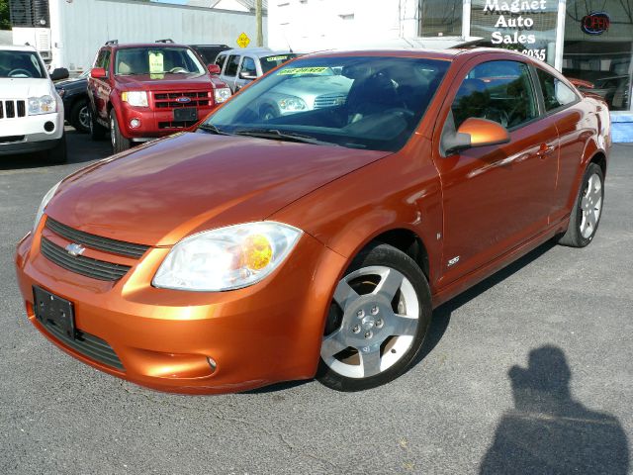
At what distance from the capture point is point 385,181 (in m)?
3.24

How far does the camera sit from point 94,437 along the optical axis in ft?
9.68

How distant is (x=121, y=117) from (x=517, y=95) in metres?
7.24

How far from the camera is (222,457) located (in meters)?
2.81

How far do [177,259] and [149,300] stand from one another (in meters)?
0.19

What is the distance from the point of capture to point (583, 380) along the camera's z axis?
11.3ft

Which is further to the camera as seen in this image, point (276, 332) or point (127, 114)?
point (127, 114)

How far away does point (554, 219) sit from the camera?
15.9 ft

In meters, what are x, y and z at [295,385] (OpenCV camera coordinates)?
(-0.10, 0.70, 3.38)

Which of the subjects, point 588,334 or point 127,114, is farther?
point 127,114

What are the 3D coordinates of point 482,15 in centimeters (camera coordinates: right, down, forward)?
(368, -493, 1591)

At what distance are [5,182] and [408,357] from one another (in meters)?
7.01

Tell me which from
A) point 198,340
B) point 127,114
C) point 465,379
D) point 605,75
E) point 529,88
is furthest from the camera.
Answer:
point 605,75

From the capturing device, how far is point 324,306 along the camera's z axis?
9.52ft

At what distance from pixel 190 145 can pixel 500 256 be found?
1891 millimetres

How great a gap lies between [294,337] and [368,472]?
1.92 feet

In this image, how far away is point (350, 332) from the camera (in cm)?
315

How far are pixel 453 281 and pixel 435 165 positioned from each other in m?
0.66

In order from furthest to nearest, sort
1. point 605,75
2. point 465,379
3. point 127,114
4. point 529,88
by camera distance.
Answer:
point 605,75 > point 127,114 > point 529,88 > point 465,379

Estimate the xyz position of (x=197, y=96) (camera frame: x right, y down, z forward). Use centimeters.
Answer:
(-177, -209, 1062)

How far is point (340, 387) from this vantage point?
3.22m

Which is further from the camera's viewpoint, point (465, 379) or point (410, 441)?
point (465, 379)

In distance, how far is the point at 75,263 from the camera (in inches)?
119
